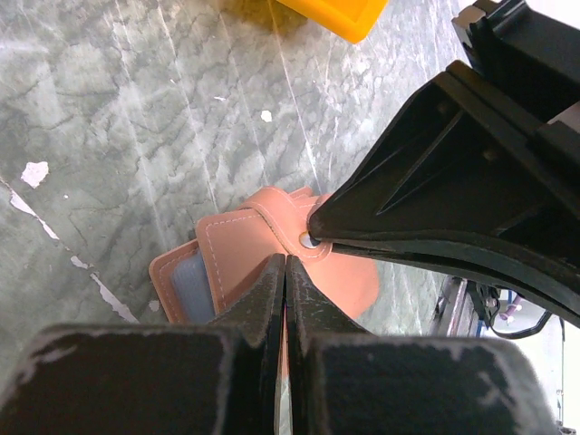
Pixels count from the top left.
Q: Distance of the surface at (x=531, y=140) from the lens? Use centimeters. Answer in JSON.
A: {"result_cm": 9.0}
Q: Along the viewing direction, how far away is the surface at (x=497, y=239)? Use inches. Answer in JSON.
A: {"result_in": 3.6}
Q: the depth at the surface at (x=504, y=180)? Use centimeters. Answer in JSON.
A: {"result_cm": 10.6}
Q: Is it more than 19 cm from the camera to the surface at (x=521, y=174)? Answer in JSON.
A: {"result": false}
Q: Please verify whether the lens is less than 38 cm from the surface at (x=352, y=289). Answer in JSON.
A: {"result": true}
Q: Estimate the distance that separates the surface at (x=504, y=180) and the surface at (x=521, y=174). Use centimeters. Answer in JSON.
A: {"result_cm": 0.7}
